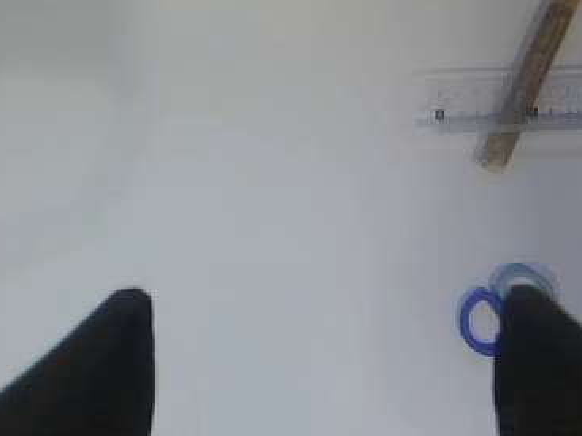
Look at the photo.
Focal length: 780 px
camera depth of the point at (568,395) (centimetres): 9
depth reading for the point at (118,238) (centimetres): 41
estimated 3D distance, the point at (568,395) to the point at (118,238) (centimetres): 35
